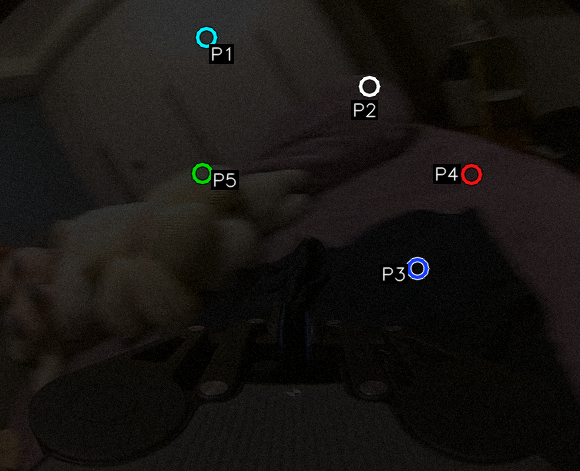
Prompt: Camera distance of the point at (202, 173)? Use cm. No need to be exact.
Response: The distance between the lens and the point at (202, 173) is 57 centimetres.

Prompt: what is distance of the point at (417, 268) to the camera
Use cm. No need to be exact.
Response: From the lens, the point at (417, 268) is about 26 centimetres away.

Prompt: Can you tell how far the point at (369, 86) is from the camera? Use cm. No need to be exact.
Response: Looking through the camera, the point at (369, 86) is about 62 centimetres away.

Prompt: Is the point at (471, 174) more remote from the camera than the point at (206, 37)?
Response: nope

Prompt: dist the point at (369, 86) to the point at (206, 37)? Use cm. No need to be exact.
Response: The point at (369, 86) and the point at (206, 37) are 164 centimetres apart.

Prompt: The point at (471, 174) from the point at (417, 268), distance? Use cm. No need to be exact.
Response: The straight-line distance between the point at (471, 174) and the point at (417, 268) is 27 centimetres.

